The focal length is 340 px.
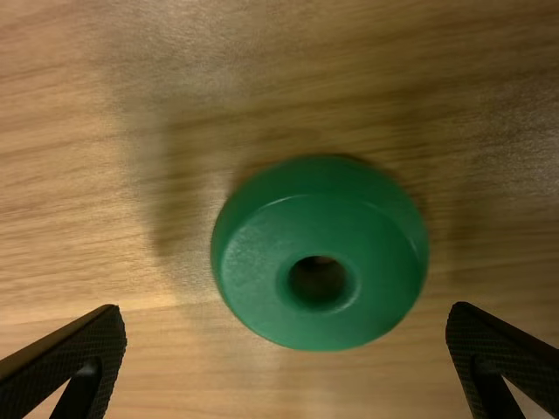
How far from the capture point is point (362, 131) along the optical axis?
0.085 meters

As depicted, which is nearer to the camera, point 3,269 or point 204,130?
point 204,130

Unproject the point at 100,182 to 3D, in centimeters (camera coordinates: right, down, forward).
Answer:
(-5.2, -0.7, 9.8)

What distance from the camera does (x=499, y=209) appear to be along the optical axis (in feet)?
0.303

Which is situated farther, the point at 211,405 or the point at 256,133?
the point at 211,405

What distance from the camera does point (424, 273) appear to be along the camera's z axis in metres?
0.083

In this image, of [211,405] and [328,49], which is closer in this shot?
[328,49]

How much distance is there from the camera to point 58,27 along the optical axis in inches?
3.09

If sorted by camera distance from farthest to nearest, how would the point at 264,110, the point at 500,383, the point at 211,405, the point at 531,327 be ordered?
1. the point at 211,405
2. the point at 531,327
3. the point at 264,110
4. the point at 500,383

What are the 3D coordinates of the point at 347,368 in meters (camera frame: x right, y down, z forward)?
(0.025, 0.061, 0.129)

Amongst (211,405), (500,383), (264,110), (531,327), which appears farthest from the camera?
(211,405)

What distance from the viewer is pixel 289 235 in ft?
0.259

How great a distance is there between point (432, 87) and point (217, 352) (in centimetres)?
11.5

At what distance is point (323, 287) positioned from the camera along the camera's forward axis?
9.1cm

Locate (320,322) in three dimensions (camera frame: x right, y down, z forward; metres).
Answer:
(0.010, 0.031, 0.091)

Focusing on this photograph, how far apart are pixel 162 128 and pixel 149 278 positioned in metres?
0.053

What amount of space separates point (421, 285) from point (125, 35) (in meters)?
0.093

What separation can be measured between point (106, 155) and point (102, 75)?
21mm

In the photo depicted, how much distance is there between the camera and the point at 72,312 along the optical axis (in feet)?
0.413

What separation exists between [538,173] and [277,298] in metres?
0.074

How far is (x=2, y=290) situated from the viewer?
123mm

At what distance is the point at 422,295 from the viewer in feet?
0.358

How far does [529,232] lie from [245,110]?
3.36 inches
